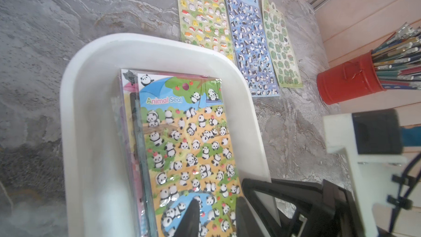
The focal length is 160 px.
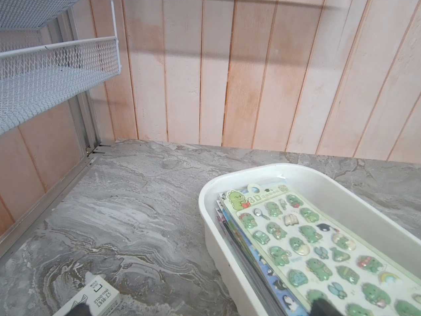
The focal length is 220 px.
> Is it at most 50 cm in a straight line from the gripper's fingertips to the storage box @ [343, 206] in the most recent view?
yes
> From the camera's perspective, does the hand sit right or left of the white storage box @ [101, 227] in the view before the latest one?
right
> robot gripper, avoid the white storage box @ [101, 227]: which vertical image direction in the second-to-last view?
up
